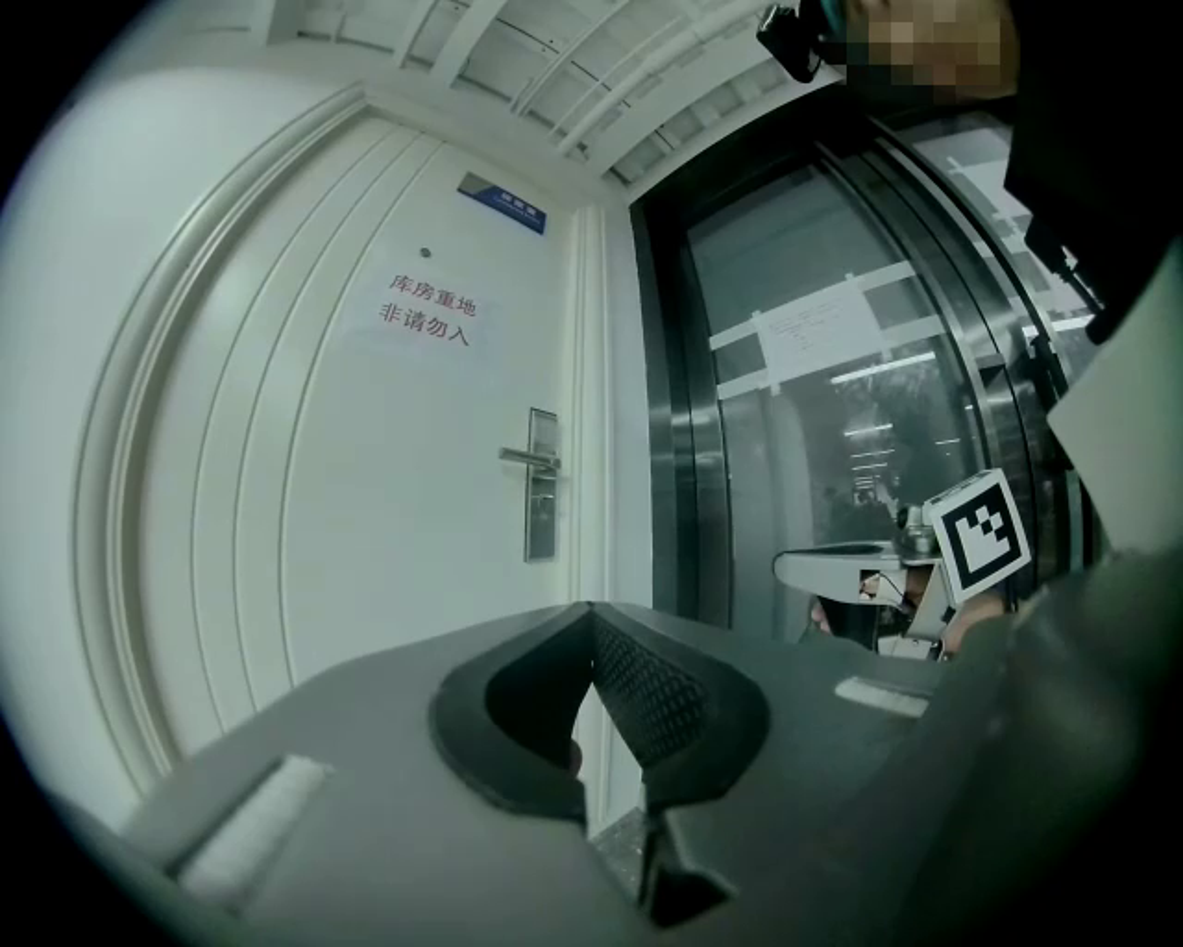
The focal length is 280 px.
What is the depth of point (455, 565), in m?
0.448
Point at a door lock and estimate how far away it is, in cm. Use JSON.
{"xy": [540, 487], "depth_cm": 57.9}
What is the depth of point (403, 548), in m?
0.397
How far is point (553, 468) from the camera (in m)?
0.602
